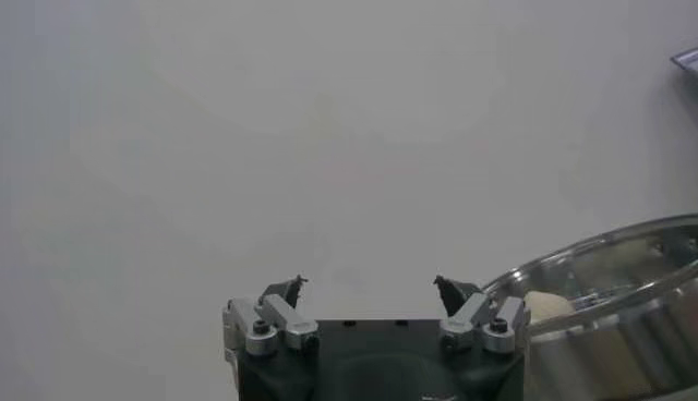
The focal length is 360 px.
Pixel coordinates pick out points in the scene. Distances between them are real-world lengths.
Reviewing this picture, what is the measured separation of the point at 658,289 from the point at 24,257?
0.909 m

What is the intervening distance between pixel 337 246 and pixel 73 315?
1.628ft

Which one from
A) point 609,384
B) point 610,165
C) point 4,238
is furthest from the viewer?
point 610,165

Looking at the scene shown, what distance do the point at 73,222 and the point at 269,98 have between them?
0.444 metres

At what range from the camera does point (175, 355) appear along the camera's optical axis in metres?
0.651

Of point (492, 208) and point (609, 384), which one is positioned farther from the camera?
point (492, 208)

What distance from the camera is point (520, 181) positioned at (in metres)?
0.803

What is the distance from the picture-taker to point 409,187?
76.3cm

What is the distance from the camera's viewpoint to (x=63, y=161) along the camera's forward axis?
68.3cm

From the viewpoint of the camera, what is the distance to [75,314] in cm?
64.5

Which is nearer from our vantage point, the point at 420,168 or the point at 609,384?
the point at 609,384

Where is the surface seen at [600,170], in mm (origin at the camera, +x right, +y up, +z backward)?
(591, 75, -841)

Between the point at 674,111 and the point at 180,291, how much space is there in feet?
4.084

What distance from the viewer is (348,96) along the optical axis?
78.2 centimetres

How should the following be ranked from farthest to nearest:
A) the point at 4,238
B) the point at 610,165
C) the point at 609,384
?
the point at 610,165
the point at 4,238
the point at 609,384

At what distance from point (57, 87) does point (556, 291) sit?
3.133 ft

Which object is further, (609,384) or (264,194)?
(264,194)

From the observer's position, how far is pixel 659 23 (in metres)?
0.971

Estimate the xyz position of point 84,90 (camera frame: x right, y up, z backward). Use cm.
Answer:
(-53.1, 22.1, -70.8)

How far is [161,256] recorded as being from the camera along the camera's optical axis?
678 mm

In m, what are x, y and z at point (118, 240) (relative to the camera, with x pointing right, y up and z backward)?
(-0.440, -0.072, -0.674)

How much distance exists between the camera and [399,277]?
0.720m

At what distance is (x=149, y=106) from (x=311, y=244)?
1.410 ft
